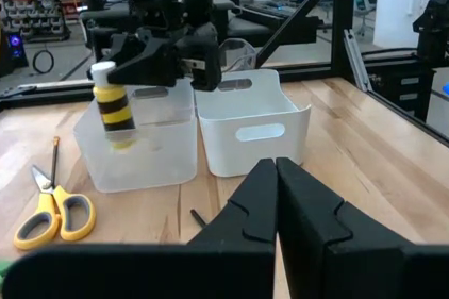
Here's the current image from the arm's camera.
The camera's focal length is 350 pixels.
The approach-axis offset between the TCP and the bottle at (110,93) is 0.26 meters.
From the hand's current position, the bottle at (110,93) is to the left.
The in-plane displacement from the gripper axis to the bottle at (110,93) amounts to 0.16 meters left and 0.05 meters down.
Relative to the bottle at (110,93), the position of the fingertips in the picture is lower.
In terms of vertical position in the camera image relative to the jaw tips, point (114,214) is further down.
